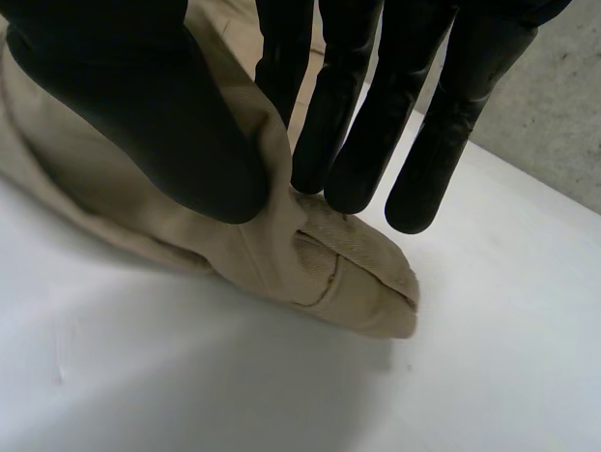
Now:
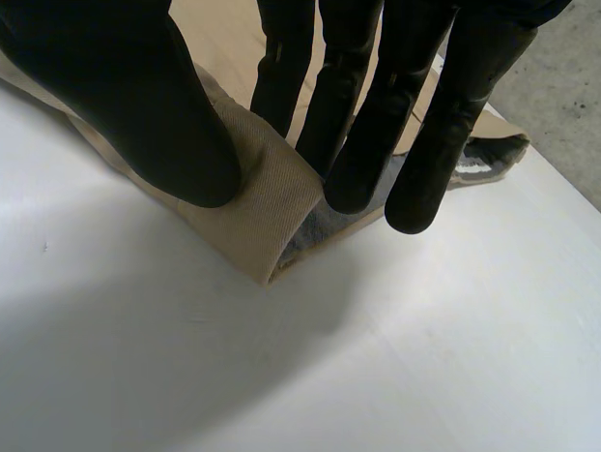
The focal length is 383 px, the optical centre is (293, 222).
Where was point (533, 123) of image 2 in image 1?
[560, 173]
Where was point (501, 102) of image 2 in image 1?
[518, 157]
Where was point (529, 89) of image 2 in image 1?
[544, 140]
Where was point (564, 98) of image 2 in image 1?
[586, 142]
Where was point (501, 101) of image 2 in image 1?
[517, 156]
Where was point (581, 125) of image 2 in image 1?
out of view
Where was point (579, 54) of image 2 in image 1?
[588, 98]
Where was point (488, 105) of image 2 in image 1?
[505, 163]
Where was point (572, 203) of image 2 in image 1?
out of view
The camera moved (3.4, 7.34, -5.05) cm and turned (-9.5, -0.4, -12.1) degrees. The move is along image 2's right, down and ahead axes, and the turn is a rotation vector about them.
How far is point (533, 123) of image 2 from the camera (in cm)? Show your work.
Match in image 1: (560, 173)
Lens distortion: small
Corrected for the turn = (560, 173) rotated by (9.5, 0.4, 12.1) degrees = (581, 167)
Disparity in x = 581 - 533 = 48 px
Pixels from centre = 581 - 293 = 288 px
Depth = (focal length * move right - pixels from centre * move ahead) / disparity = (383 * 3.4 - 288 * (-5.05)) / 48 = (1302.2 - (-1454.4)) / 48 = 2756.6 / 48 = 57.4 cm
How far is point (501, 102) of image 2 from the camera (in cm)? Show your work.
Match in image 1: (518, 157)
Lens distortion: small
Corrected for the turn = (518, 157) rotated by (9.5, 0.4, 12.1) degrees = (545, 141)
Disparity in x = 545 - 501 = 44 px
Pixels from centre = 545 - 293 = 252 px
Depth = (focal length * move right - pixels from centre * move ahead) / disparity = (383 * 3.4 - 252 * (-5.05)) / 44 = (1302.2 - (-1272.6)) / 44 = 2574.8 / 44 = 58.5 cm
